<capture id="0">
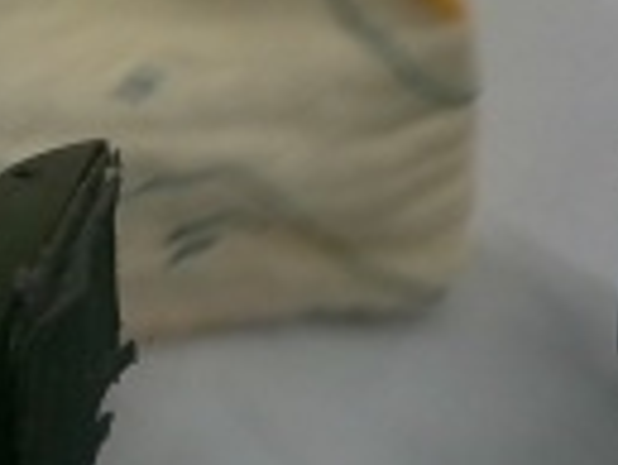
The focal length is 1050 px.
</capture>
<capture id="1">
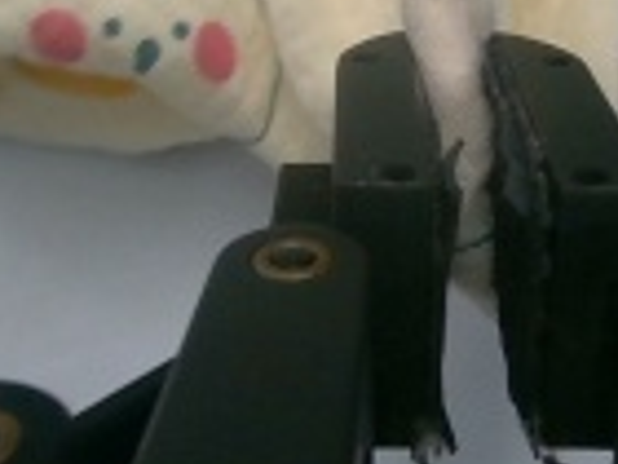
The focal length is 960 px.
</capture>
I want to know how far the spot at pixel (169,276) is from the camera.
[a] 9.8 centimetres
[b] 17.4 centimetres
b
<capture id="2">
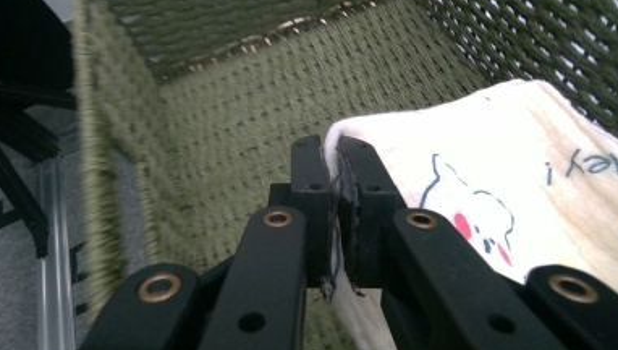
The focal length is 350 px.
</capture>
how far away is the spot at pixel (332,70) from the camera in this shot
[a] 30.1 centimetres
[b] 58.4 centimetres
a
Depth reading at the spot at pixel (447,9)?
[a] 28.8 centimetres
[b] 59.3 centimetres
a
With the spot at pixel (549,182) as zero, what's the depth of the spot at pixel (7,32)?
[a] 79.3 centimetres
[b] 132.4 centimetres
a
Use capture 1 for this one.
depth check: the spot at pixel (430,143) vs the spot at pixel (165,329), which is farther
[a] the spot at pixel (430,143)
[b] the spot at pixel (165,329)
b
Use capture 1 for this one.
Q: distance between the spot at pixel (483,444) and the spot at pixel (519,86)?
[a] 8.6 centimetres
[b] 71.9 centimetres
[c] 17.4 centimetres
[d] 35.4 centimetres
a
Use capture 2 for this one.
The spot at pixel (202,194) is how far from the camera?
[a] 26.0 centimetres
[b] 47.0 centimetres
a
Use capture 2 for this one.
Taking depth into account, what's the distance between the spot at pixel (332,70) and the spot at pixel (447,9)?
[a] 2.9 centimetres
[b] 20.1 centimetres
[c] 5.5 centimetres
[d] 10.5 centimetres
d
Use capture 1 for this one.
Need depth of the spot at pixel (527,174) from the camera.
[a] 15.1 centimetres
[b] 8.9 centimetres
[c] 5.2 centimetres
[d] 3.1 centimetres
b
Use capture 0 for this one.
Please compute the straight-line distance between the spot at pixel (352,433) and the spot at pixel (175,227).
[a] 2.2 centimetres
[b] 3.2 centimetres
b
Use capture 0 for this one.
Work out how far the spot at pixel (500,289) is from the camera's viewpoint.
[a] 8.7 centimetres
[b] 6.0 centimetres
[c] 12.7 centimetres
c
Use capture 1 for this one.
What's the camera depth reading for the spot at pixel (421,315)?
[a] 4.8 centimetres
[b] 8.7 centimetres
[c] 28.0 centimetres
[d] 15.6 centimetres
b
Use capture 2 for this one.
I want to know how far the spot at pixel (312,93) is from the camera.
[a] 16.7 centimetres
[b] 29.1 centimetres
b
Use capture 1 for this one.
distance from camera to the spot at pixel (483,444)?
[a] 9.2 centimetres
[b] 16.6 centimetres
b
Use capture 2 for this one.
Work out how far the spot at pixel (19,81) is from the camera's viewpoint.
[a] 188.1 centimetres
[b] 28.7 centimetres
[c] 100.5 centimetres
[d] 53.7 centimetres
c
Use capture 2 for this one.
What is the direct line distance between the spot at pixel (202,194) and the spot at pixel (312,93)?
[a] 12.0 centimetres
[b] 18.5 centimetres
a
